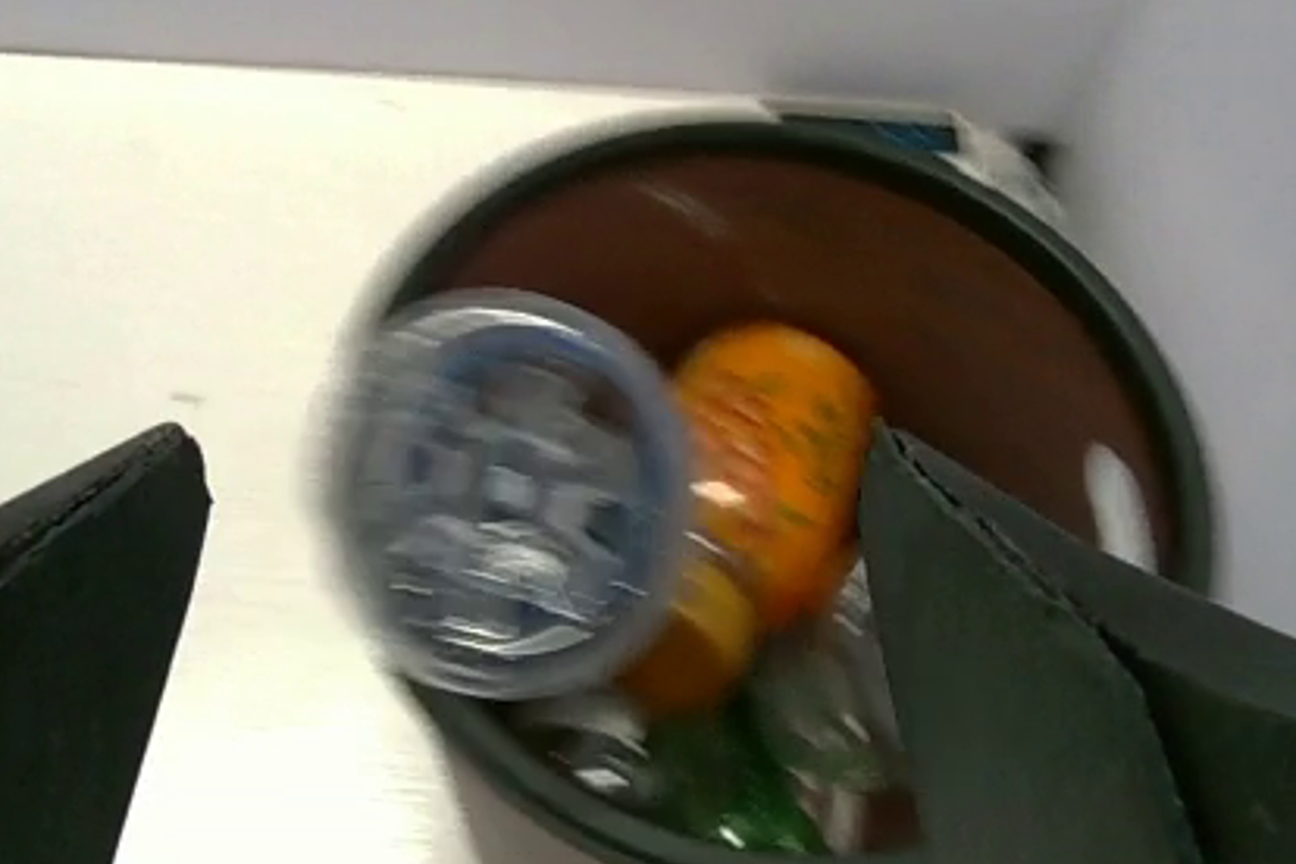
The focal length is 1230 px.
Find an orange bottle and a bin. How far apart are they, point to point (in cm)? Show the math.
Orange bottle: pixel (781, 411), depth ≈ 34.6 cm
Bin: pixel (1003, 349), depth ≈ 32.1 cm
Gap in the image plane ≈ 5.7 cm
Depth gap = 34.6 − 32.1 = 2.5 cm
Total distance = √(gap in the image plane² + depth gap²) = √(5.7² + 2.5²) = 6.2 cm
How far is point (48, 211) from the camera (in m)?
0.614
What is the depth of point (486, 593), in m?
0.254
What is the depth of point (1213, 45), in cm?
54.7
